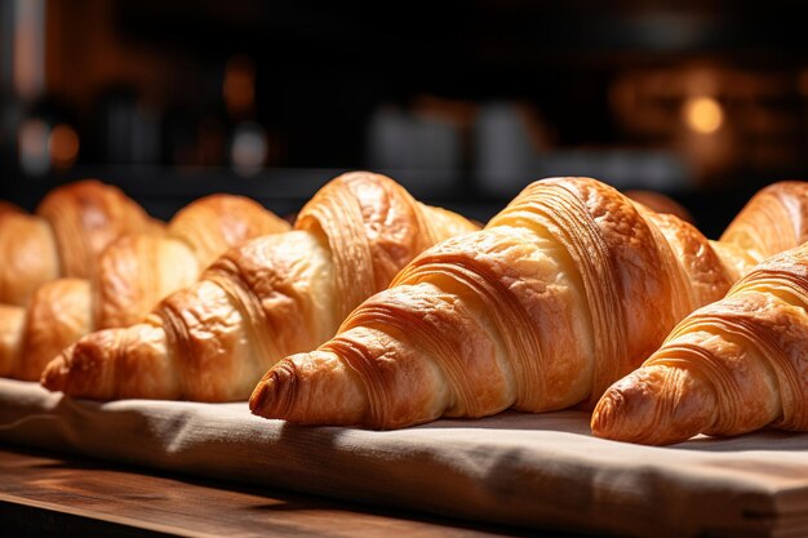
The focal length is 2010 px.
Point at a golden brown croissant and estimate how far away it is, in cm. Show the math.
Location: (260, 301)
Edges: (70, 394), (438, 208)
Size in the image = √((438 - 70)² + (394 - 208)²) = 412 px
Actual size ≈ 12.8 cm
Distance from the camera = focal length × actual size / size in the image = 2010 × 12.8 / 412 = 62.4 cm
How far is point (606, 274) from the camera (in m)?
0.566
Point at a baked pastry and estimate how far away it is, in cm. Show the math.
Location: (510, 314)
Edges: (254, 410), (731, 244)
Size in the image = √((731 - 254)² + (410 - 244)²) = 505 px
Actual size ≈ 14.2 cm
Distance from the camera = focal length × actual size / size in the image = 2010 × 14.2 / 505 = 56.5 cm
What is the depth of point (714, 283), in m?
0.596
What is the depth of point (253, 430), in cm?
57.7
